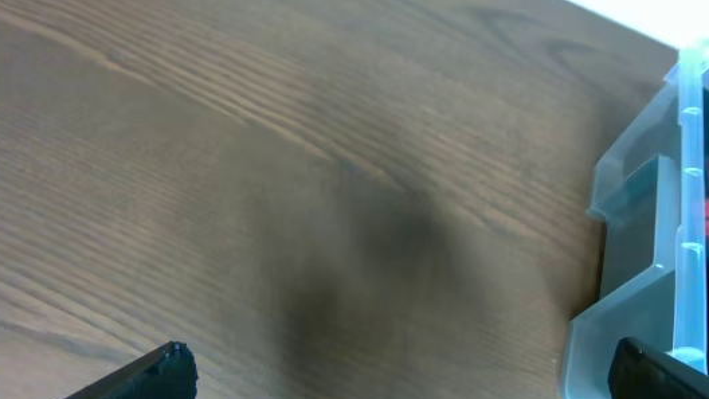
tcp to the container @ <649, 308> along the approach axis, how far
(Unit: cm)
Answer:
Looks like 12.7 cm.
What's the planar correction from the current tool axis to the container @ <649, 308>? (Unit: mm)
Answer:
The gripper should go 146 mm right and 87 mm down.
